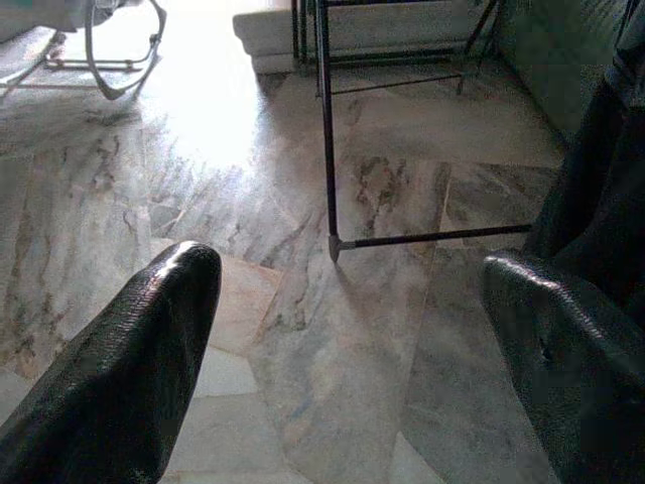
Relative to the camera, the surface at (412,193) sits at a depth of 101 cm.
From where the picture was taken, the surface at (434,380) is about 73 cm away.
The surface at (550,382) and the surface at (434,380) sit about 71 cm from each other.
